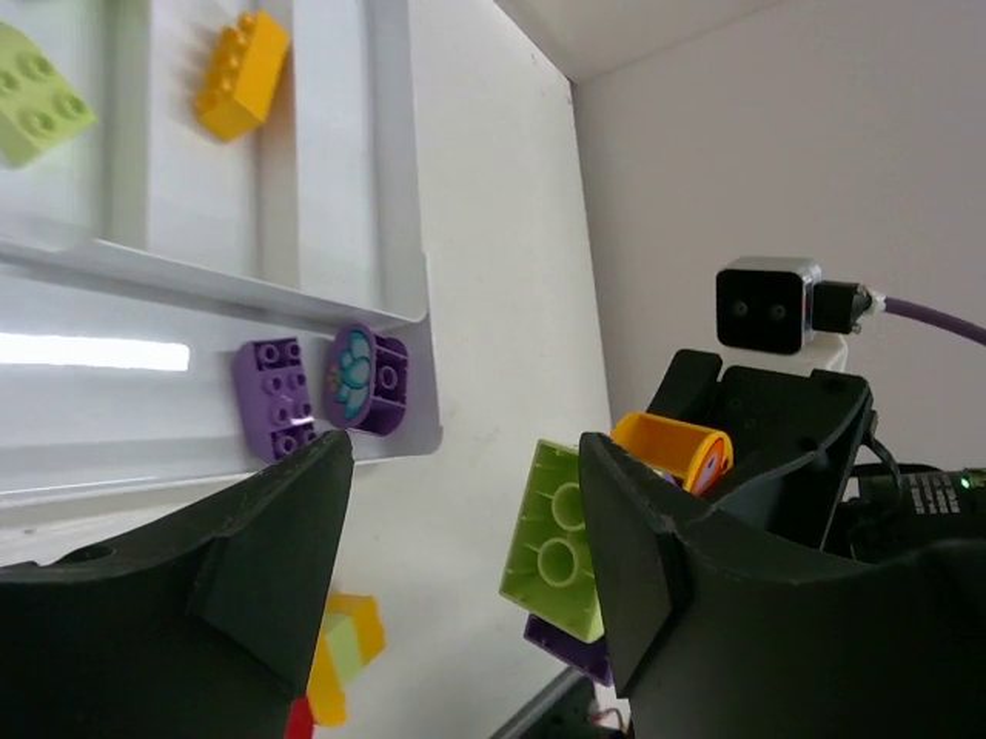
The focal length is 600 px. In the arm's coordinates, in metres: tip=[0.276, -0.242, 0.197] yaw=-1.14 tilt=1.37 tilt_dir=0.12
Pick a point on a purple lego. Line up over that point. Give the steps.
Purple lego: pixel (268, 373)
Spot straight below the gripper: (106, 496)
Offset right in the picture ≈ 0.058 m
Offset up in the picture ≈ 0.067 m
Picture right, in the arm's axes = (cos(yaw), sin(yaw)) = (cos(-1.14), sin(-1.14)) = (0.418, -0.909)
Picture up, in the arm's axes = (-sin(yaw), cos(yaw)) = (0.909, 0.418)
Move = offset right × picture right + offset up × picture up = 0.058 × (0.418, -0.909) + 0.067 × (0.909, 0.418) = (0.085, -0.025) m
Goal = tip + move = (0.276, -0.242) + (0.085, -0.025) = (0.361, -0.267) m
Distance to move = √(0.085² + (-0.025)²) = 0.089 m
Already lined up (within 0.02 m)? 0.089 ≥ 0.02, so no
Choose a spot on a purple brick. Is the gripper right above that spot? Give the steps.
Purple brick: pixel (590, 658)
Spot straight below the gripper: (106, 496)
Offset right in the picture ≈ 0.063 m
Offset up in the picture ≈ -0.055 m
Picture right, in the arm's axes = (cos(yaw), sin(yaw)) = (cos(-1.14), sin(-1.14)) = (0.418, -0.909)
Picture up, in the arm's axes = (-sin(yaw), cos(yaw)) = (0.909, 0.418)
Move = offset right × picture right + offset up × picture up = 0.063 × (0.418, -0.909) + (-0.055) × (0.909, 0.418) = (-0.024, -0.080) m
Goal = tip + move = (0.276, -0.242) + (-0.024, -0.080) = (0.252, -0.322) m
Distance to move = √((-0.024)² + (-0.080)²) = 0.084 m
Lined up (within 0.02 m)? 0.084 ≥ 0.02, so no
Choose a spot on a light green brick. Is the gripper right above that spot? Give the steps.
Light green brick: pixel (42, 111)
Spot straight below the gripper: (106, 496)
Offset right in the picture ≈ -0.061 m
Offset up in the picture ≈ 0.137 m
Picture right, in the arm's axes = (cos(yaw), sin(yaw)) = (cos(-1.14), sin(-1.14)) = (0.418, -0.909)
Picture up, in the arm's axes = (-sin(yaw), cos(yaw)) = (0.909, 0.418)
Move = offset right × picture right + offset up × picture up = -0.061 × (0.418, -0.909) + 0.137 × (0.909, 0.418) = (0.099, 0.113) m
Goal = tip + move = (0.276, -0.242) + (0.099, 0.113) = (0.375, -0.129) m
Distance to move = √(0.099² + 0.113²) = 0.150 m
Lined up (within 0.02 m)? 0.150 ≥ 0.02, so no
